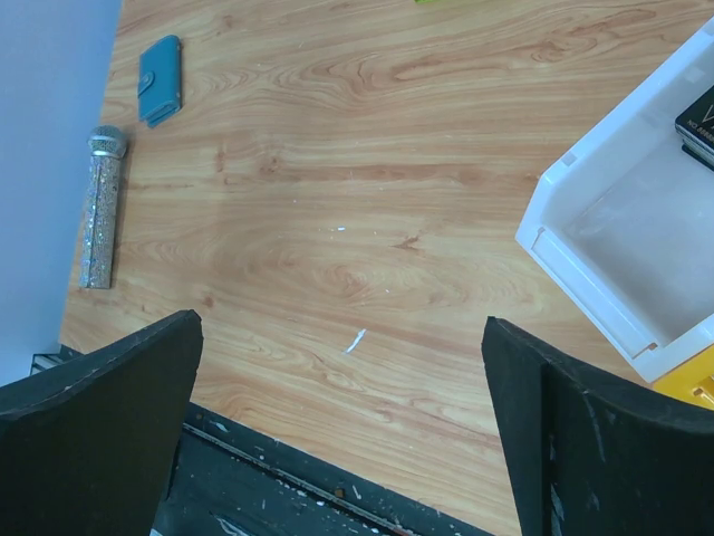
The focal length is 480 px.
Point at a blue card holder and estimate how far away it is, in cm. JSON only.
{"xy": [157, 86], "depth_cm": 63.8}
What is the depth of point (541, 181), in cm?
27.8
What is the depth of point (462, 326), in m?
0.373
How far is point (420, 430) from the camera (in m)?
0.382
